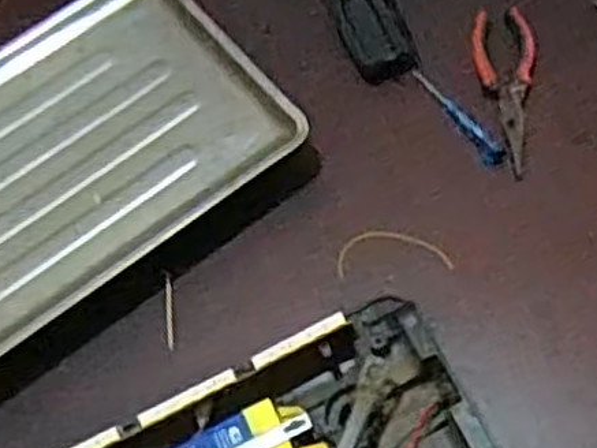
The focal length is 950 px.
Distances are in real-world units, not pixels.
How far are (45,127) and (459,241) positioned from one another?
0.35 meters

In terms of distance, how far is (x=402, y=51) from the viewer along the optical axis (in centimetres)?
77.0

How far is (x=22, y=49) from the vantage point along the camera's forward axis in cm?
83.6

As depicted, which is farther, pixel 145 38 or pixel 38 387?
pixel 145 38

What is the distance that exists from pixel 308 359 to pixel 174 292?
0.15 meters

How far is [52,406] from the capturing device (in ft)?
2.25

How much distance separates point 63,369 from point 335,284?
0.20m

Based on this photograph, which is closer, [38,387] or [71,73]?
[38,387]

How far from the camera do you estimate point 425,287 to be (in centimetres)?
67.0

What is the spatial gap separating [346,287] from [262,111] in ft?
0.49

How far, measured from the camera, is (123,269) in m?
0.71

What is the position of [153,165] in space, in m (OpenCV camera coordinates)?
(-0.111, -0.045, 0.743)

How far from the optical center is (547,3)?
0.77 meters

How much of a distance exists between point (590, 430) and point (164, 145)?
1.256 ft

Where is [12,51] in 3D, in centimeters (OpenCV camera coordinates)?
(-24.4, -14.9, 84.2)

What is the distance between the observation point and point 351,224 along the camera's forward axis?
720 mm

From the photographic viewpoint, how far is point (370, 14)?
802mm

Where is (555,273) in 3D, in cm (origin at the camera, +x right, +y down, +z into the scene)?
(18.3, 3.6, 66.2)

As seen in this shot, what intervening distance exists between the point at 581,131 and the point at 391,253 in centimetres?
17.8

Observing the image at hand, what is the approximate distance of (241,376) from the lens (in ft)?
2.02
